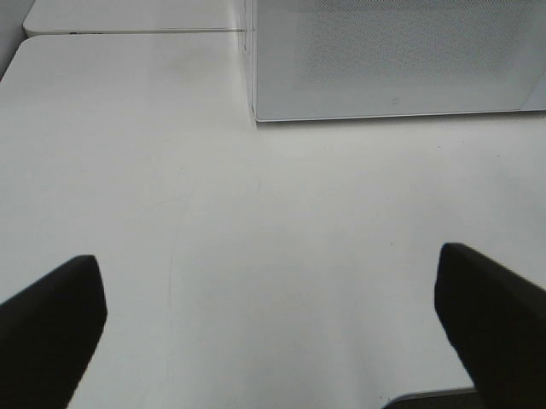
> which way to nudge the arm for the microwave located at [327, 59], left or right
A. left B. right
B
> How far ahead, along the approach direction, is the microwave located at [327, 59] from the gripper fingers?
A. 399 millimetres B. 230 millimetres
A
